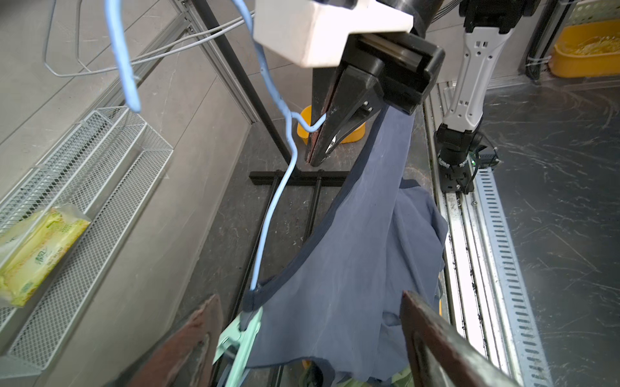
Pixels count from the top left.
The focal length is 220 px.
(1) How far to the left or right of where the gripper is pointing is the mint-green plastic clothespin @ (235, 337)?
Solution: Left 52 millimetres.
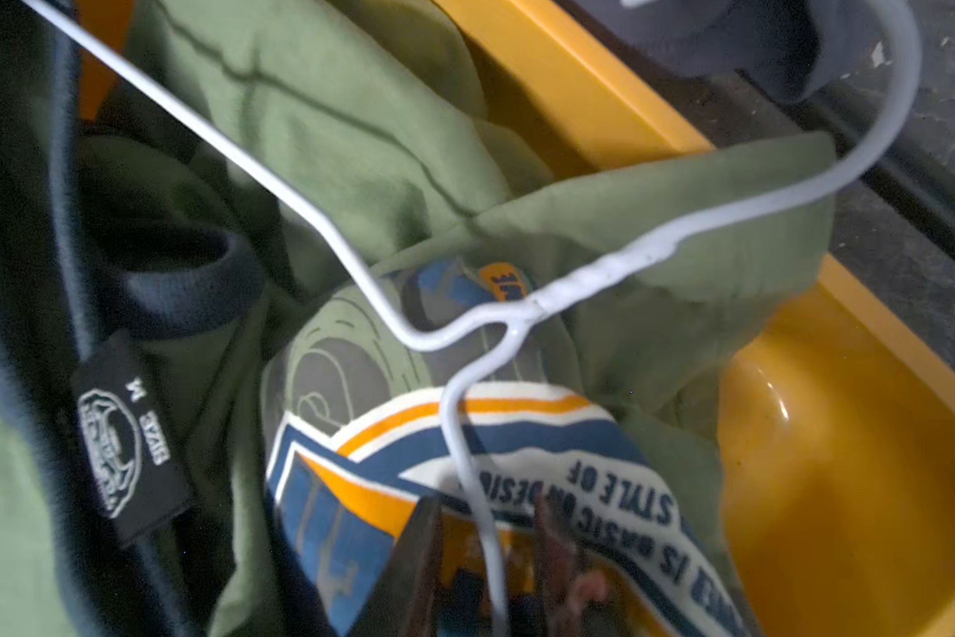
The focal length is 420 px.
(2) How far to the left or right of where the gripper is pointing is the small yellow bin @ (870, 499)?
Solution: Right 139 millimetres.
